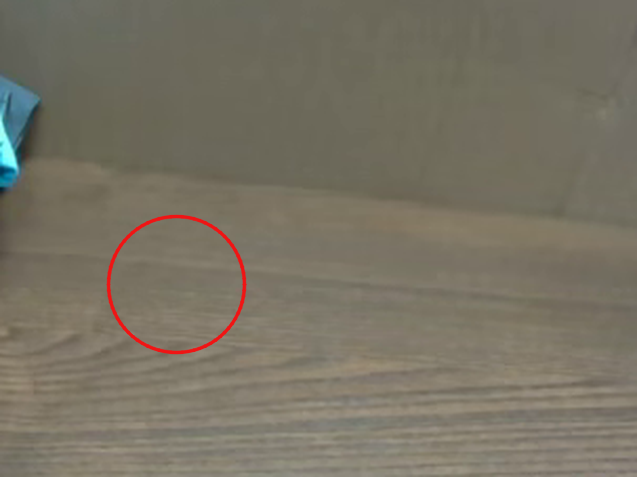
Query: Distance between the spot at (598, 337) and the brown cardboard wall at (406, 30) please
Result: Roughly 28 cm
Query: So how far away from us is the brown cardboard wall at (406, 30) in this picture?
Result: Roughly 57 cm
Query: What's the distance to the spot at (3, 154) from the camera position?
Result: Roughly 39 cm
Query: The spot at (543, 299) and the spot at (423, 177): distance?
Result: Roughly 17 cm
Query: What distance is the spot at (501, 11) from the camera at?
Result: Roughly 58 cm
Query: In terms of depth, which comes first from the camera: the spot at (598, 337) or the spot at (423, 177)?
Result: The spot at (598, 337)
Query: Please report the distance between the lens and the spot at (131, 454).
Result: Roughly 31 cm
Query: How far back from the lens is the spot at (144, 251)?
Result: Roughly 48 cm
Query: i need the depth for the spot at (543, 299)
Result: Roughly 53 cm
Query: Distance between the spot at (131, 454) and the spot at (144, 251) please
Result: Roughly 19 cm
